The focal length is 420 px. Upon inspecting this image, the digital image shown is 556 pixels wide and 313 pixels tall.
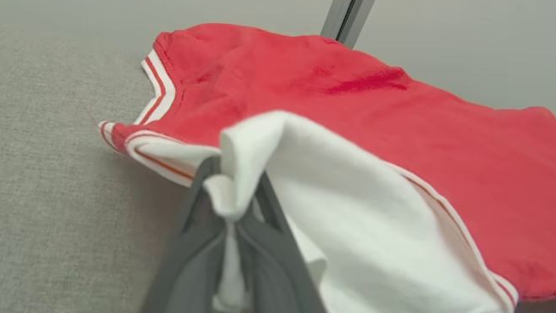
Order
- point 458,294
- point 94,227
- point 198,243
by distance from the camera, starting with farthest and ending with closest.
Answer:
point 94,227 > point 458,294 > point 198,243

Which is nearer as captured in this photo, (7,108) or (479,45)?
(7,108)

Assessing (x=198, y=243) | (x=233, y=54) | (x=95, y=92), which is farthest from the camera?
(x=233, y=54)

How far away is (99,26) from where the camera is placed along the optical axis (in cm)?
62.2

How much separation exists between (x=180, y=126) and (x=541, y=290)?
7.96 inches

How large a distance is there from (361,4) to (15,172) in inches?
23.68

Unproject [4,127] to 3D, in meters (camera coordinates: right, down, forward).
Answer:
(-0.155, -0.016, 0.220)

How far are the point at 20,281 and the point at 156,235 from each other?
5.8cm

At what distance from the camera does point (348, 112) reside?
314 mm

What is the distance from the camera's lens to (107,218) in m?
0.191

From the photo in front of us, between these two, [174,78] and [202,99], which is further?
[174,78]

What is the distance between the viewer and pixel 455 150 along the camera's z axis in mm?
311

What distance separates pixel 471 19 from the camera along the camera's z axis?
70.7 centimetres

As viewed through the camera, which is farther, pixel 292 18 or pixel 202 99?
pixel 292 18

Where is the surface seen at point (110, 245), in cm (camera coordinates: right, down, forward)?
(-7.5, 4.0, 18.0)

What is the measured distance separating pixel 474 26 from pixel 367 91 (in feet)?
1.537

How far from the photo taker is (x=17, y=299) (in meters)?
0.151

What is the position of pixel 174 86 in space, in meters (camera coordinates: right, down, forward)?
(-0.075, -0.050, 0.292)

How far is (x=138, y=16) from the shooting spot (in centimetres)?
62.3

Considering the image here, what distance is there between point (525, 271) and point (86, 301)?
0.211m

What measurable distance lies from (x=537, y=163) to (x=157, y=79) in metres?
0.294

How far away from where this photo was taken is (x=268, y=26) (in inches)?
26.05

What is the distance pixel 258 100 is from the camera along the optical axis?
0.955 ft
